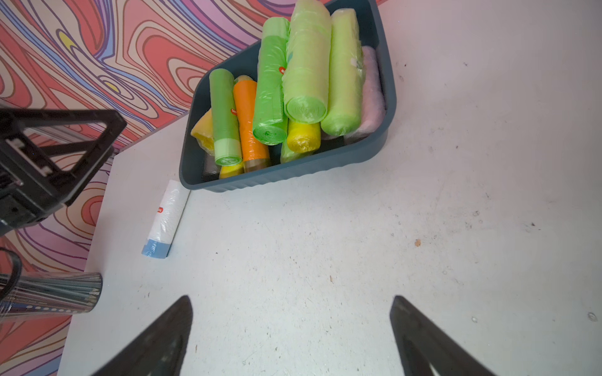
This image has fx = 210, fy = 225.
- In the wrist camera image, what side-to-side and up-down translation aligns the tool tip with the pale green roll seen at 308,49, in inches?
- Right 0.7 in and up 4.4 in
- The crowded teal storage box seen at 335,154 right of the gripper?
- Yes
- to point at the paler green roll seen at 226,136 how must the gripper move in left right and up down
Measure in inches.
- Left 4.0 in and up 0.3 in
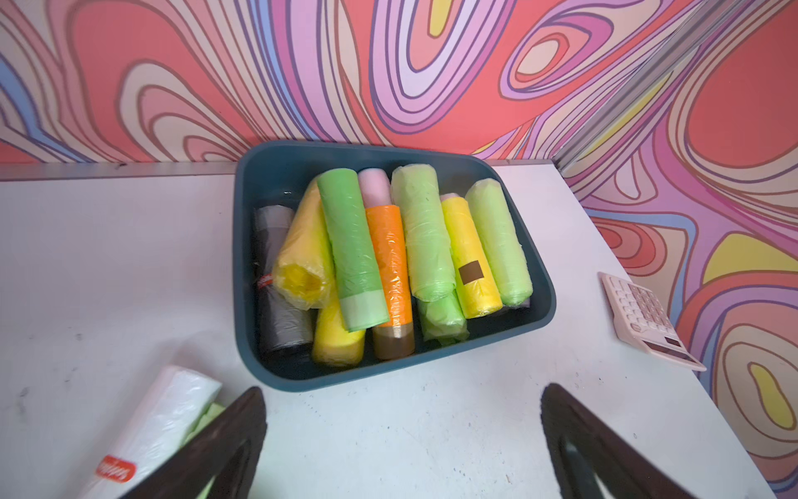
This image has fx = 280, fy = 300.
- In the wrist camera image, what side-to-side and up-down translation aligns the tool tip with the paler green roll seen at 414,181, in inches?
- Right 0.6 in and up 0.1 in
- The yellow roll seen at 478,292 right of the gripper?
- Yes
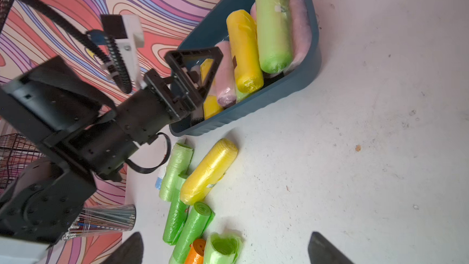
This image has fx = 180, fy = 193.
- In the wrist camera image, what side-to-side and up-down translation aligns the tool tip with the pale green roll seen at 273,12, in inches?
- Right 2.7 in and up 4.8 in
